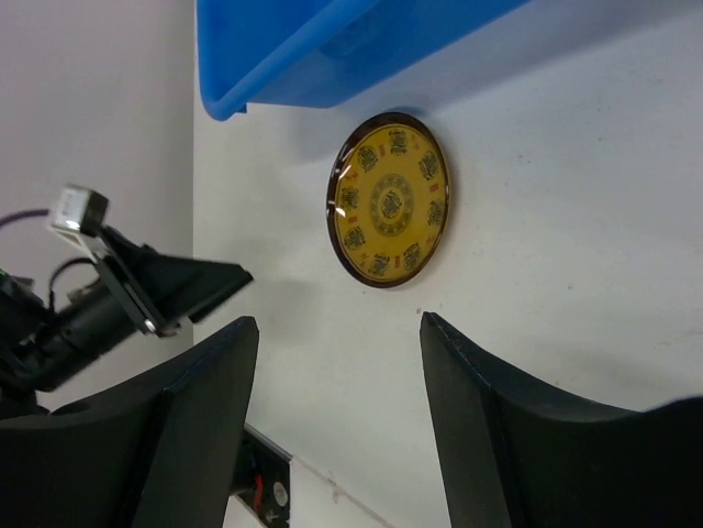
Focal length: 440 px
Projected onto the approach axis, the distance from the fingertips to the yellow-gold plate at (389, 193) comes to 0.218 meters.
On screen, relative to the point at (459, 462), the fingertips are higher.
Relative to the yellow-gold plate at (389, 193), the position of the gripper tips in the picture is lower.
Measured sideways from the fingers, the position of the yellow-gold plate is 0.038 meters right.
